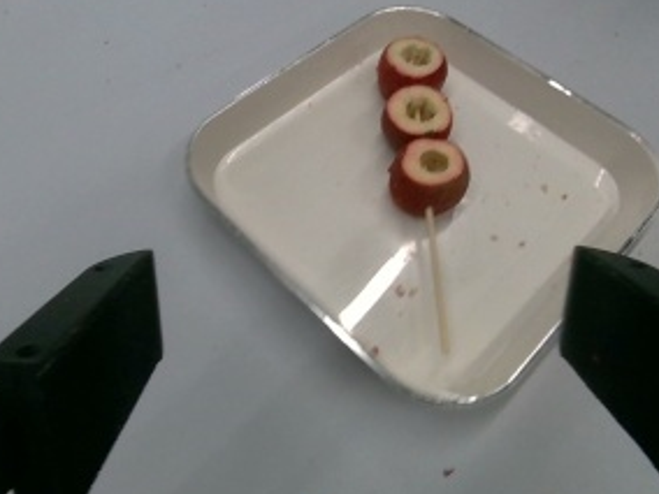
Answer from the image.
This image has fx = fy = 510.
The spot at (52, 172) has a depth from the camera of 20.8cm.
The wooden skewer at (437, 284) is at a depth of 18.9cm.
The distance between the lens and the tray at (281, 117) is 22.5cm.
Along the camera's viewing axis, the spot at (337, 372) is 17.4cm out.
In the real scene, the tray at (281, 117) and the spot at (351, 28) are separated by 5.4cm, point to point.
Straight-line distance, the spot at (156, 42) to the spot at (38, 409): 22.9cm.
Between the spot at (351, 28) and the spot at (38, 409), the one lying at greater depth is the spot at (351, 28).
